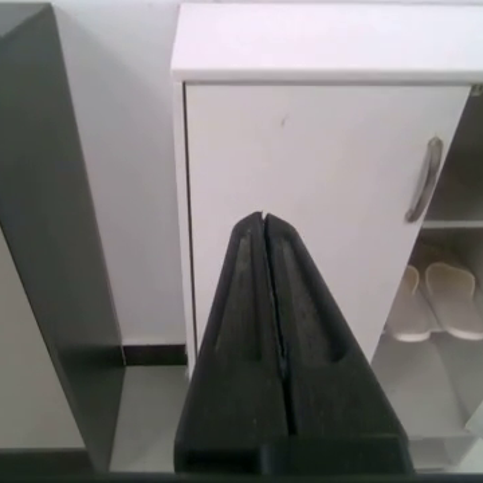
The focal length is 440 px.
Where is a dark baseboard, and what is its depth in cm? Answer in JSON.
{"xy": [168, 354], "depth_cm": 85.7}
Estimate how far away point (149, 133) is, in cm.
58.0
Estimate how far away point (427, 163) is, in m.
0.363
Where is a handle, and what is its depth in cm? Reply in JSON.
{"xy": [427, 180], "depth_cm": 37.4}
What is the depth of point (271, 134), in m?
0.342
